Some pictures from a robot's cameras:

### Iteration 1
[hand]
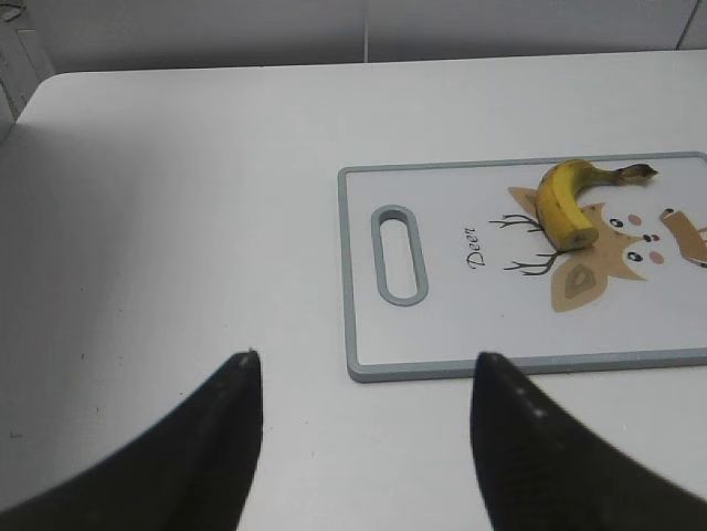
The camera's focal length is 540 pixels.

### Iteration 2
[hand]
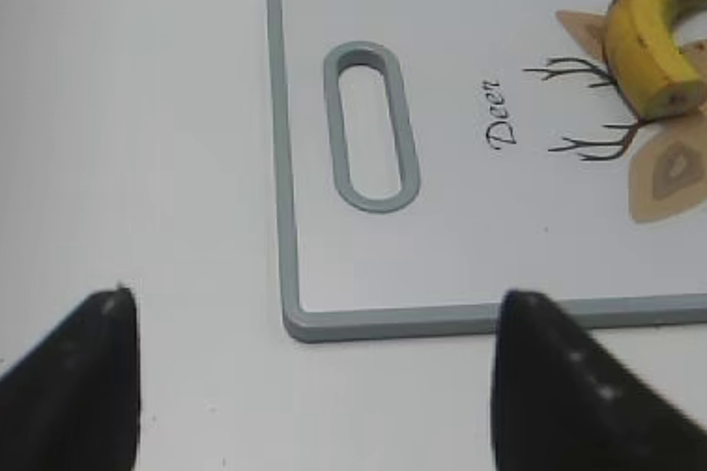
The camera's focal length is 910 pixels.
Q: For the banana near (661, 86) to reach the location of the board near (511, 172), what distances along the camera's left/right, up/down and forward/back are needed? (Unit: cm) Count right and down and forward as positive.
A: [-7.1, 4.1, -0.1]
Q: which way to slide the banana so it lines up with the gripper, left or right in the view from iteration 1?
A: left
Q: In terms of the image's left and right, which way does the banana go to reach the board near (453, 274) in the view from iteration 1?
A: left
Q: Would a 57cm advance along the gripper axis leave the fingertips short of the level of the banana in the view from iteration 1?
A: no
